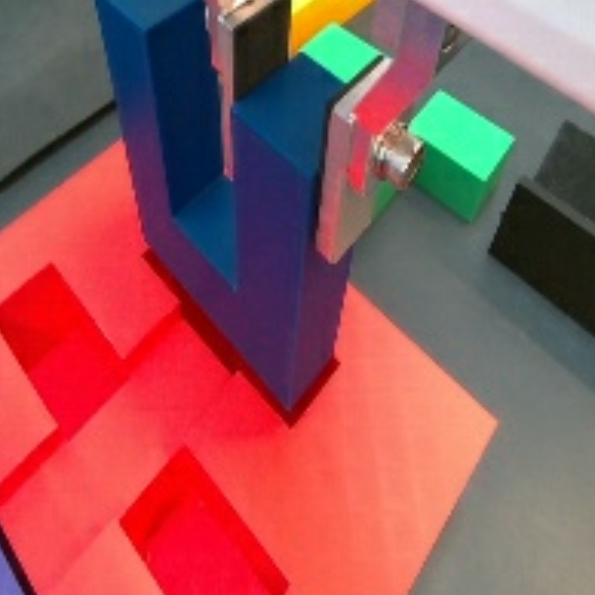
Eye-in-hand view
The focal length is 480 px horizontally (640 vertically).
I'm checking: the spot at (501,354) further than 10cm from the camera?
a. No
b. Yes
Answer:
b
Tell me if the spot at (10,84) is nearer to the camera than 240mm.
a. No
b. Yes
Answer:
a
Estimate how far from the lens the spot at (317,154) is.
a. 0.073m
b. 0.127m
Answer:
b
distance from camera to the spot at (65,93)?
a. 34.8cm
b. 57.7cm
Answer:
a
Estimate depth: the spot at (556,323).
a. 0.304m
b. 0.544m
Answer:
a
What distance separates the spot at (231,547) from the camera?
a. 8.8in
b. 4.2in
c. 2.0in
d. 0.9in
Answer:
a
